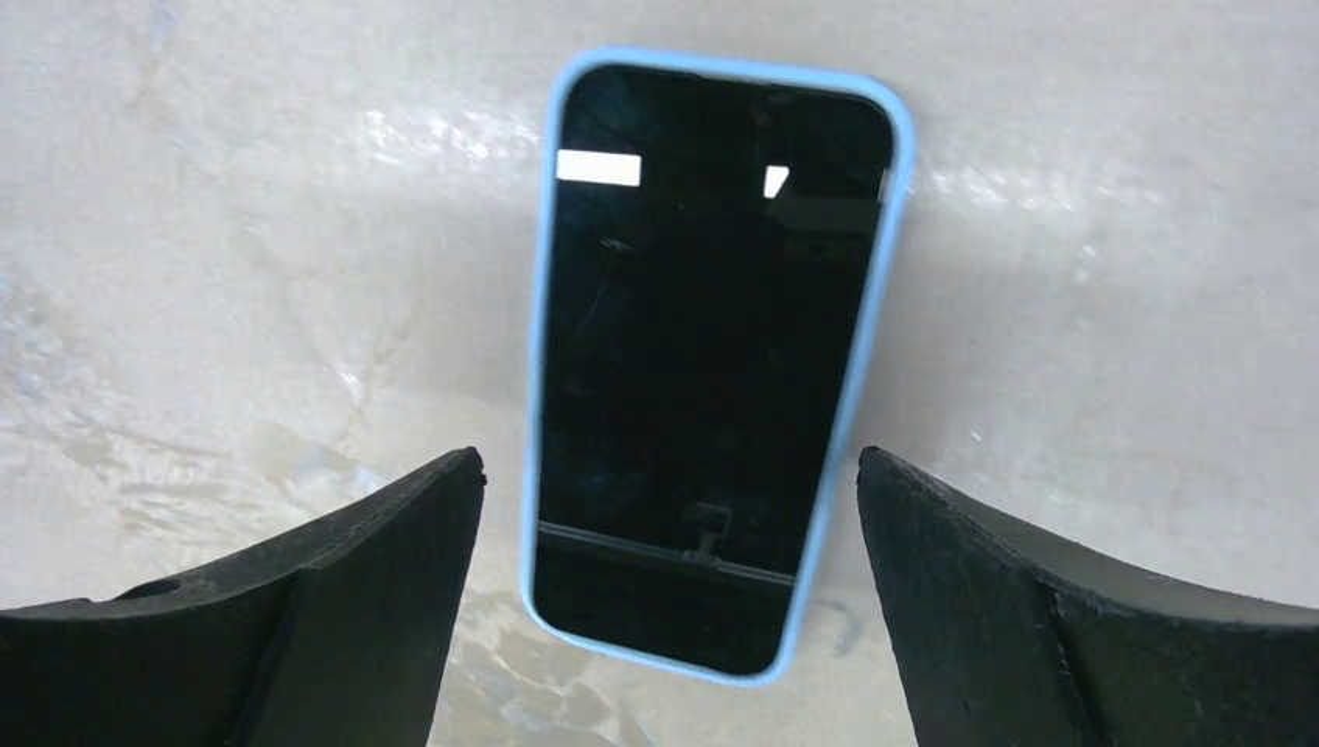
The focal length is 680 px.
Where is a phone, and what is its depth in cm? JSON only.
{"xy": [708, 358], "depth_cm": 15.6}
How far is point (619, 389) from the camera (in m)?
0.163
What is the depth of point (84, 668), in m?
0.050
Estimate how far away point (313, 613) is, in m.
0.080
